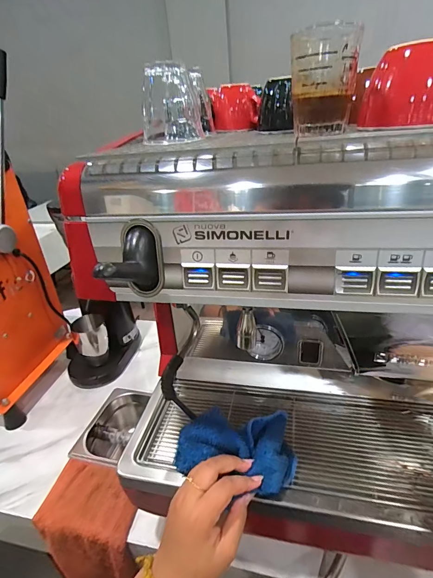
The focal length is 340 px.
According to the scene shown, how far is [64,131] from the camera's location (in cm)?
98.6

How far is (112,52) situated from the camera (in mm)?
1146

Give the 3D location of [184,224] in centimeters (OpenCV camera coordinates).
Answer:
(-2.6, -5.2, 27.5)

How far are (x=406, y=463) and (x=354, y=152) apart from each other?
1.210 feet

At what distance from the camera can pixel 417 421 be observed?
443mm

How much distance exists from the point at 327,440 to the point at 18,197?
73.6 centimetres

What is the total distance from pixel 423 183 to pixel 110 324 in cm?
69.1

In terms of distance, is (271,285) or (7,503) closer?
(271,285)

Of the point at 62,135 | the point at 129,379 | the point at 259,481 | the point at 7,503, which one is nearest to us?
the point at 259,481

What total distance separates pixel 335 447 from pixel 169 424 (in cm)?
22.0

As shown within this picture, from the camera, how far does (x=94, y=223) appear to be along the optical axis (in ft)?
0.99

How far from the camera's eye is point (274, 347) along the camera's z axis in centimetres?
50.0

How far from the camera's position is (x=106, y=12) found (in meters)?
1.11

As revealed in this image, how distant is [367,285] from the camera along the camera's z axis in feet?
0.83

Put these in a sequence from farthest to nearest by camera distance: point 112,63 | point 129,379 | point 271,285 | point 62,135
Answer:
point 112,63 → point 62,135 → point 129,379 → point 271,285

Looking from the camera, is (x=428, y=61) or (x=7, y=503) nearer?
(x=428, y=61)

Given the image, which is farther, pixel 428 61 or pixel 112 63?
pixel 112 63

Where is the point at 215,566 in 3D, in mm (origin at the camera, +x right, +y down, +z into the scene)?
(-1, 263, 320)

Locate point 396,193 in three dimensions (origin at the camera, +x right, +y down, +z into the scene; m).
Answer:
(0.128, -0.068, 0.239)

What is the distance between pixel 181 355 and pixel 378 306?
0.718ft

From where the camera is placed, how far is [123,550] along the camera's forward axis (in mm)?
483

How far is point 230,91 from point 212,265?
11.78 inches

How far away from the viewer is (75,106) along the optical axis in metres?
1.03
